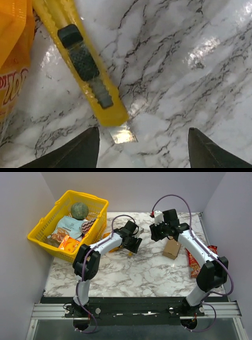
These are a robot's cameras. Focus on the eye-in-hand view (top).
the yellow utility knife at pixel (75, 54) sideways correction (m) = left by 0.048
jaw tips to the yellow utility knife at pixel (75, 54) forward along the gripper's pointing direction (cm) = 5.6
